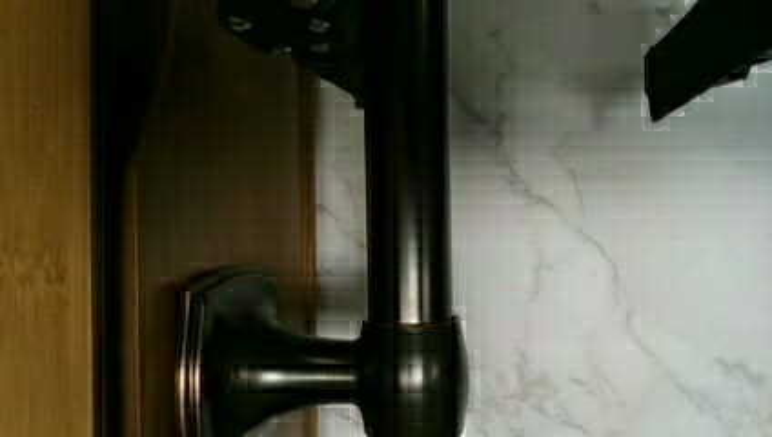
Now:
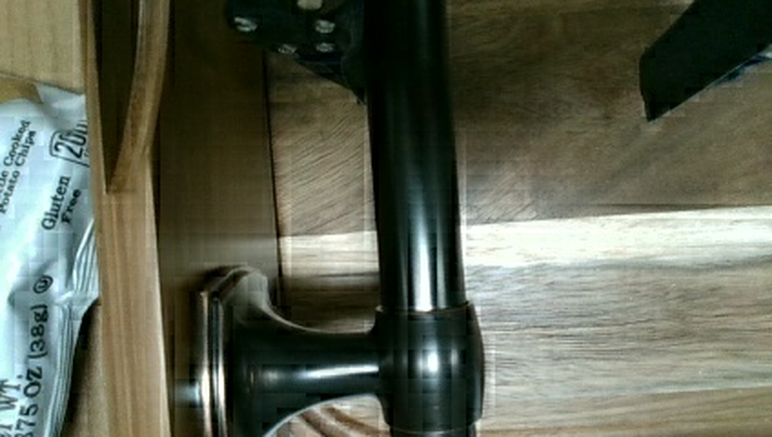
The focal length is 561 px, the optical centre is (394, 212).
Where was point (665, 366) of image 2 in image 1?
out of view
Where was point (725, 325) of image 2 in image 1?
out of view
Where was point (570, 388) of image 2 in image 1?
out of view
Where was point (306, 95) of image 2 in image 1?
out of view
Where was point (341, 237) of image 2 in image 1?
out of view
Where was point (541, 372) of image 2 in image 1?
out of view
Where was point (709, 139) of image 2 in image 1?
out of view
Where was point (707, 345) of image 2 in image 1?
out of view
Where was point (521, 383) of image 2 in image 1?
out of view
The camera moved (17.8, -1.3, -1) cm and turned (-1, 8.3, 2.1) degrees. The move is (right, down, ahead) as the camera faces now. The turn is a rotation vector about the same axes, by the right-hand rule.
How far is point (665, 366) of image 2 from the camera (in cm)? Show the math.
Match in image 1: out of view, so can't triangulate
Estimated depth ≈ 20.0 cm
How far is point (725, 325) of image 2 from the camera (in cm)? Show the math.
Match in image 1: out of view, so can't triangulate
Estimated depth ≈ 20.0 cm
